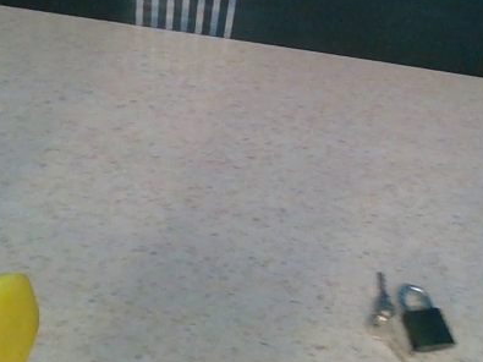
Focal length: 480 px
### Move the end effector until it points at the dark padlock near (428, 332) — how far in each direction, sideways and vertical? [mm] Digits only. Count right and up as positive.
116, -218

### How far ahead of the fingertips, along the approach axis, is the dark padlock near (428, 332)? [mm] Digits only.
176

